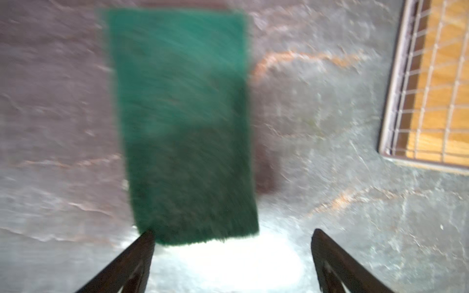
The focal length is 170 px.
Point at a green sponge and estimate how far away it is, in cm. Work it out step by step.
Pixel: (178, 52)
Opposite edges: (120, 128), (248, 120)
Span in pixels = sqrt((248 - 120)**2 + (128 - 120)**2) = 128 px
Physical span ~ 8.1 cm
Distance = focal length * physical span / span in pixels = 170 * 8.1 / 128 = 10.8 cm
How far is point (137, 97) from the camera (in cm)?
10.2
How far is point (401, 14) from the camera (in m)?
0.126
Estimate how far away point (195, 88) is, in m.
0.106
